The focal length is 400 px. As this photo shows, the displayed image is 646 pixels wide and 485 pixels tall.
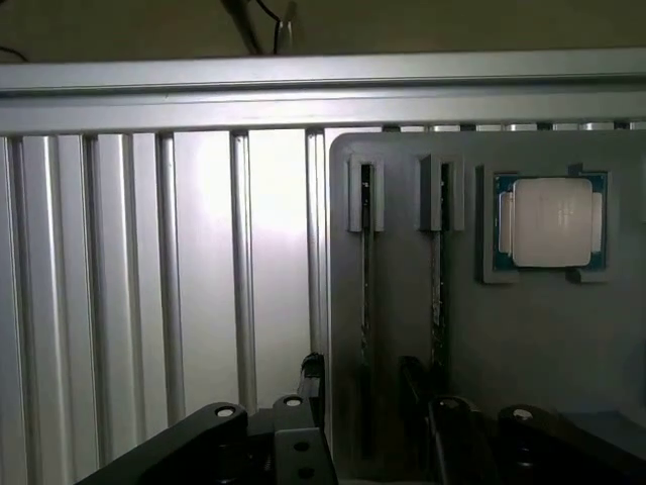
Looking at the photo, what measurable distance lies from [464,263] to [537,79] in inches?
4.11

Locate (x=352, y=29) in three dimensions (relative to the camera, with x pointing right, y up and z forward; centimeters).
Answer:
(8.1, 58.0, 105.4)

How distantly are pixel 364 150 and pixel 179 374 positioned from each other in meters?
0.156

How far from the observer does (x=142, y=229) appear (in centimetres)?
21.2

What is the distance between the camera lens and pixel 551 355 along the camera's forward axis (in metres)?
0.201

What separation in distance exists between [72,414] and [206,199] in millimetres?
140

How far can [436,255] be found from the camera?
194 mm

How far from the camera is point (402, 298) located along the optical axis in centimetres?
19.8

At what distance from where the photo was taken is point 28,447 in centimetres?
21.7

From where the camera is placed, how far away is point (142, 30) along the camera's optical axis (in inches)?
41.97

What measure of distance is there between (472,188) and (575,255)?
0.057 meters

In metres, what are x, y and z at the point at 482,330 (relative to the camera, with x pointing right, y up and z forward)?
(0.081, -0.042, 0.200)

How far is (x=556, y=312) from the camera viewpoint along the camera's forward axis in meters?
0.200

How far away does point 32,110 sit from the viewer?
8.18 inches

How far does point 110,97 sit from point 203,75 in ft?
0.169

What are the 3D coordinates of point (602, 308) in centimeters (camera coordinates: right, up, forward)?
(14.2, -3.1, 19.9)

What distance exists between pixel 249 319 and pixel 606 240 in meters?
0.182

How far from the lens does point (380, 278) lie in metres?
0.197
